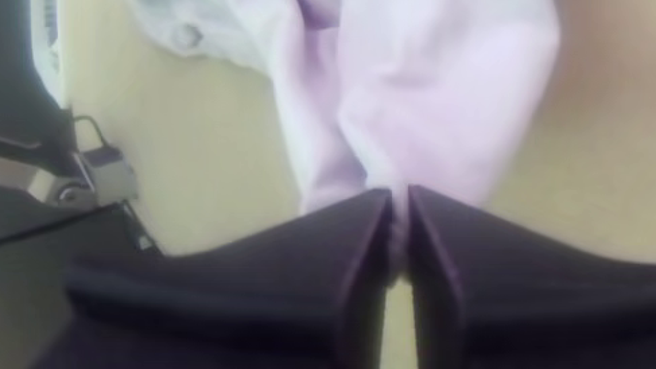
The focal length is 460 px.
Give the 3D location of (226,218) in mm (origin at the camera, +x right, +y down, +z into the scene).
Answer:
(-99, 36, 450)

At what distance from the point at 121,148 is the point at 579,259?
65.6cm

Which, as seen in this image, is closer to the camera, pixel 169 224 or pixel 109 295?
pixel 109 295

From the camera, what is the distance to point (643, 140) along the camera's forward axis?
175mm

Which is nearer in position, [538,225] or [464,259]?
[464,259]

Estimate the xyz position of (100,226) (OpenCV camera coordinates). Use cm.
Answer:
(-74.8, 17.4, 139.7)

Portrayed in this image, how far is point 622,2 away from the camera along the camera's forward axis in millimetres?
159

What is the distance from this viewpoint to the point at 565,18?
0.591 ft

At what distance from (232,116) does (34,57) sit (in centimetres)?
97.8

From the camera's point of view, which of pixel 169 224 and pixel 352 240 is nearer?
pixel 352 240

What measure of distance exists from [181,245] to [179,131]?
0.553 feet

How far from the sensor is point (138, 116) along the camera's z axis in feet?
1.772

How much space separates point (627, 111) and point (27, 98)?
1.381 m

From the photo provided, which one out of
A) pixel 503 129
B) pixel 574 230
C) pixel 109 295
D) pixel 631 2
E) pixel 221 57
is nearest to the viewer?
pixel 109 295

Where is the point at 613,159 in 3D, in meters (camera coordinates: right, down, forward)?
(0.133, -0.006, 0.188)

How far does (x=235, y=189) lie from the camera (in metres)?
0.420

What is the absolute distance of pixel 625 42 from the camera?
0.541ft

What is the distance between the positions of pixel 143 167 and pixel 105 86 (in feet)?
0.457

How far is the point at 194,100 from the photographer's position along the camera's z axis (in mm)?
423

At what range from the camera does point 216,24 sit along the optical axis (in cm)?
33.8

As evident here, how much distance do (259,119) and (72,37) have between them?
541mm

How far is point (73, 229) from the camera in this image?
1336 mm

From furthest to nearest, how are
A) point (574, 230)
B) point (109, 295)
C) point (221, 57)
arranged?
point (221, 57)
point (574, 230)
point (109, 295)
